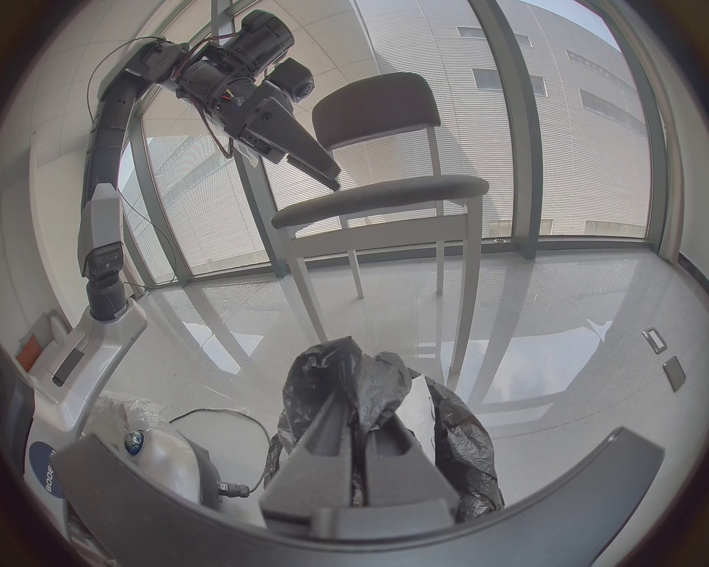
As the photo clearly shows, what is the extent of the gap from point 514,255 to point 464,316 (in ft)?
2.812

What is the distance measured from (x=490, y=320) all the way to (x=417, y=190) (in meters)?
0.543

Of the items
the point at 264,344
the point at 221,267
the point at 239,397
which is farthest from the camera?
the point at 221,267

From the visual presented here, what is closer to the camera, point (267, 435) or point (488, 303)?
point (267, 435)

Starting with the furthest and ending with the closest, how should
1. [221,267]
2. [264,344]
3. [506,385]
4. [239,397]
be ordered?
[221,267] > [264,344] > [239,397] > [506,385]

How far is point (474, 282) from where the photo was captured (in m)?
0.320

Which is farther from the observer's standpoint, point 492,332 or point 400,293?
point 400,293

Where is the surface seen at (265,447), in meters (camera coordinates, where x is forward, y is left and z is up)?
(0.354, 0.219, -0.401)

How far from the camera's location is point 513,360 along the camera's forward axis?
40.8cm

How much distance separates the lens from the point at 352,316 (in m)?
0.748

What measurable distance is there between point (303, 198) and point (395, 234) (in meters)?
0.998

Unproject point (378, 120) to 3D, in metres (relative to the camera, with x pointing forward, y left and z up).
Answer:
(0.472, -0.076, 0.505)

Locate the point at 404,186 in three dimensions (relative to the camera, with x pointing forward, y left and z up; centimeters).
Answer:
(25.5, -7.4, 14.2)

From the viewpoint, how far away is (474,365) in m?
0.440

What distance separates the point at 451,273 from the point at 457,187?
703 mm

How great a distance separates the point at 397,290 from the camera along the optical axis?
2.726 ft

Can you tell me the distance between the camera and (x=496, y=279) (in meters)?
0.725

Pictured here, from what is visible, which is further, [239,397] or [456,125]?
[456,125]

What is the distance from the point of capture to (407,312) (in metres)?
0.695

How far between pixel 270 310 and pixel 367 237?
2.544 ft

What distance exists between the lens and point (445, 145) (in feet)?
2.649

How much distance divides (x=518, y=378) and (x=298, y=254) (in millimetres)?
610

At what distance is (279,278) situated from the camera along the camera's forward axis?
123.2 cm
